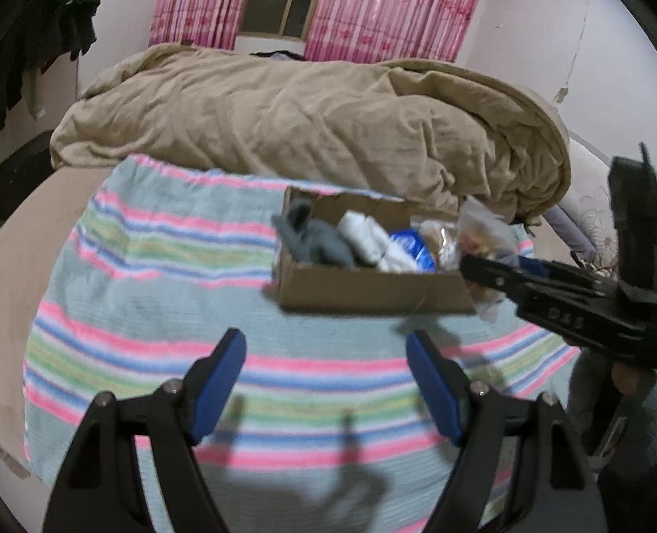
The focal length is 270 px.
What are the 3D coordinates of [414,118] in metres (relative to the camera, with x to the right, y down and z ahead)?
(0.151, -0.260, 0.394)

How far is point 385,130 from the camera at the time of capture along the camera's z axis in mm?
391

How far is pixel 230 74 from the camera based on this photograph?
44.9 centimetres

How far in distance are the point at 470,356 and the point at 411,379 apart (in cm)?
9.1

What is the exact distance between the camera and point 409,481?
15.2 cm

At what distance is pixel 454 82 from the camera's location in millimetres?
402

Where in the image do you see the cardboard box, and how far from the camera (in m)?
[369,290], 0.233 m

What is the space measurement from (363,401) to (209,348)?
0.432 feet

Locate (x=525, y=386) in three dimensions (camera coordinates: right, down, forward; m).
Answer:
(0.250, 0.151, 0.239)

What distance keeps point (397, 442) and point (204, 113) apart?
523mm

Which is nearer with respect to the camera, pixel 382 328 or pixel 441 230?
pixel 382 328

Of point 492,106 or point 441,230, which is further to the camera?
point 492,106

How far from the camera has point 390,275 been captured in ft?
0.72

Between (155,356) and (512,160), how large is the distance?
2.209ft

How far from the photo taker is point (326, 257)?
0.22 metres

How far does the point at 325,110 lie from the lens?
40.2 cm

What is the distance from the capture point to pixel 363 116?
391 millimetres

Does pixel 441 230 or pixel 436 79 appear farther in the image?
pixel 436 79
